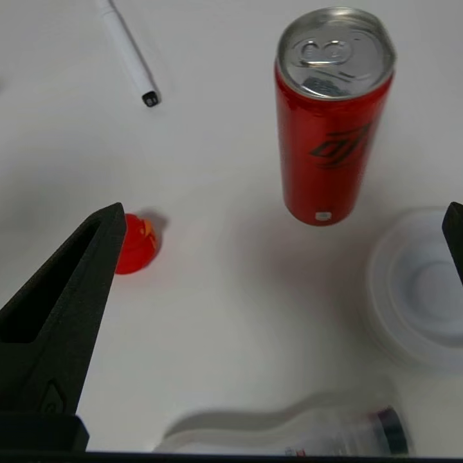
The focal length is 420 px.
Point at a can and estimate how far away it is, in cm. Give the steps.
Location: (333, 116)
Edge pixels: (277, 117), (379, 117)
Size in pixels = 379 - 277 = 102 px
Real size ~ 5.1 cm
Depth = focal length * real size / size in pixels = 420 * 5.1 / 102 = 21.0 cm
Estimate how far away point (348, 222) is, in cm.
32.0
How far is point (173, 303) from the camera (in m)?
0.30
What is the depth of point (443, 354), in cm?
24.8
